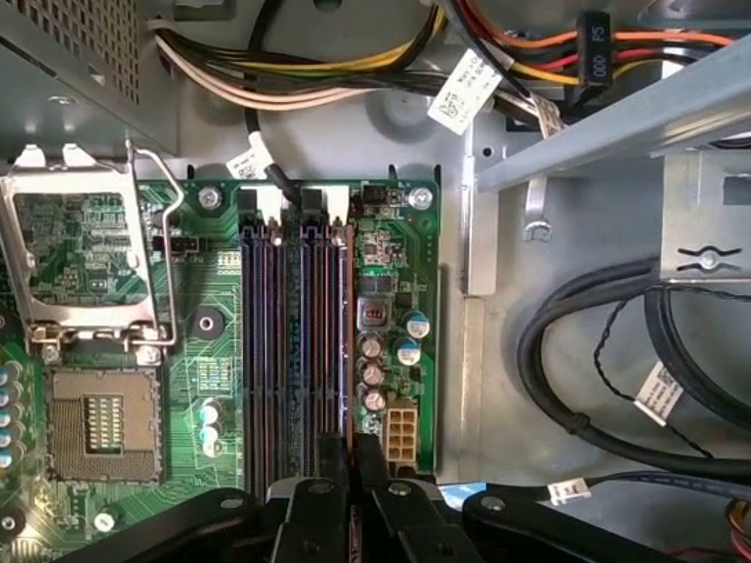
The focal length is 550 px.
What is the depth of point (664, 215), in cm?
14.4
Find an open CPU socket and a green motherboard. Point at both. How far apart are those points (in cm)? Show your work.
Open CPU socket: pixel (102, 418), depth ≈ 19.4 cm
Green motherboard: pixel (199, 380), depth ≈ 19.3 cm
Difference in the image plane ≈ 3.8 cm
Depth difference = 19.4 - 19.3 = 0.1 cm
Straight-line distance = sqrt(difference in the image plane^2 + depth difference^2) = sqrt(3.8^2 + 0.1^2) = 3.8 cm
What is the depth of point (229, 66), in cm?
17.6
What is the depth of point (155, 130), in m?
0.169
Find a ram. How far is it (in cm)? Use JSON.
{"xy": [345, 337], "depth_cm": 18.1}
